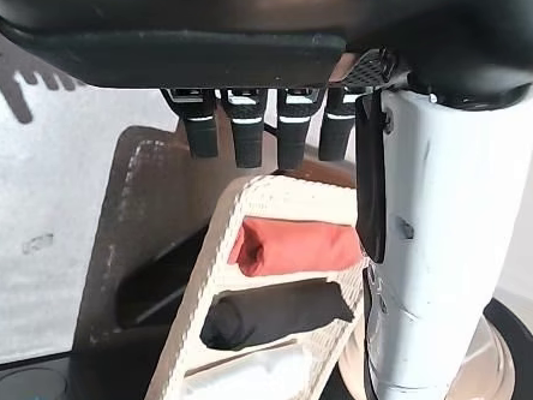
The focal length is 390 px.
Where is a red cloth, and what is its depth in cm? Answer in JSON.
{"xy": [270, 246], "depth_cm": 41.7}
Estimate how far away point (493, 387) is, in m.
0.57
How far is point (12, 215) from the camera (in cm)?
56.7
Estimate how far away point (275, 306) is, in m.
0.47
